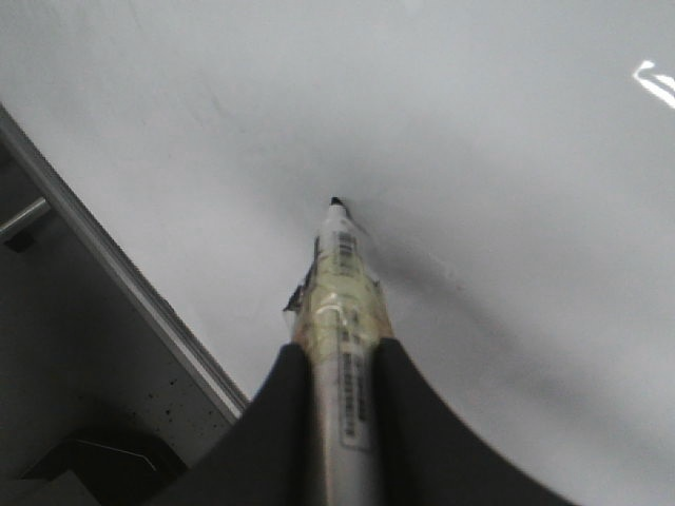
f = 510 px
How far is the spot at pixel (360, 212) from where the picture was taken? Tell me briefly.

The spot at pixel (360, 212) has a depth from the camera of 0.176 m.

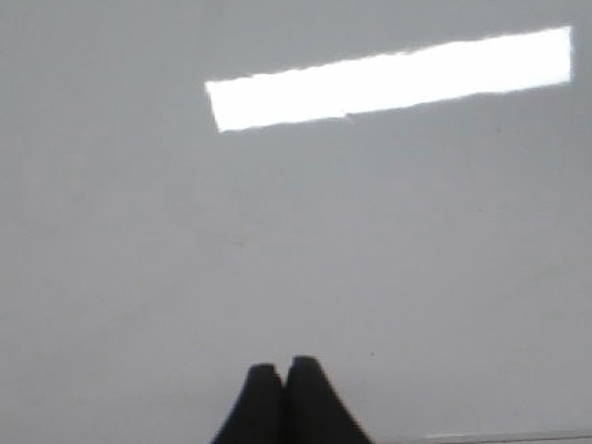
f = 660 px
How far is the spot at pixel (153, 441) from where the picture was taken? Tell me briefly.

The spot at pixel (153, 441) has a depth from the camera of 0.275 m.

